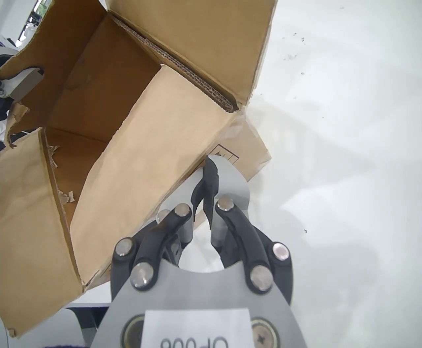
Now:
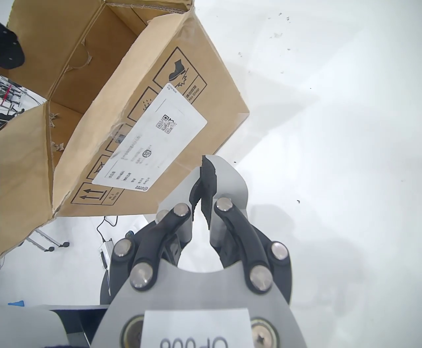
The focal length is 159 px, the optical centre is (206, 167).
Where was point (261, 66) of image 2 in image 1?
[274, 89]
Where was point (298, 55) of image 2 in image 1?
[312, 80]
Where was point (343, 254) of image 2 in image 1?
[345, 287]
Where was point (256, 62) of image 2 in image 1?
[269, 84]
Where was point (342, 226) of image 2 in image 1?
[346, 260]
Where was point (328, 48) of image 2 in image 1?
[343, 76]
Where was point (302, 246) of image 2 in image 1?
[306, 274]
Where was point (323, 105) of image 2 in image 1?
[335, 136]
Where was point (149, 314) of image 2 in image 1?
on the gripper
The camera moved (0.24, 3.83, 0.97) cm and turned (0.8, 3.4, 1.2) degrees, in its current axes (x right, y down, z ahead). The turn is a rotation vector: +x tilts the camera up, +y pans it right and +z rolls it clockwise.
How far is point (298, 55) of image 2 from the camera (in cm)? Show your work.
In image 1: (312, 80)
Lens distortion: too large to triangulate
Estimated depth ≈ 21.9 cm
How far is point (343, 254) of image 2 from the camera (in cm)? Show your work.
In image 1: (345, 287)
Lens distortion: too large to triangulate
Estimated depth ≈ 15.2 cm
